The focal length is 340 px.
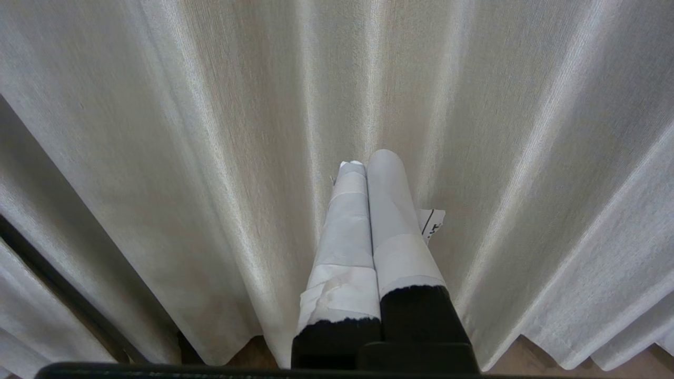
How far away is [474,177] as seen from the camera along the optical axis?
415 mm

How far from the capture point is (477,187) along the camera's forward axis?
1.382ft

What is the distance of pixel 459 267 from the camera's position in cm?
51.7

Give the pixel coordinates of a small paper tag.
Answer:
(431, 224)

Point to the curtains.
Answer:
(526,157)
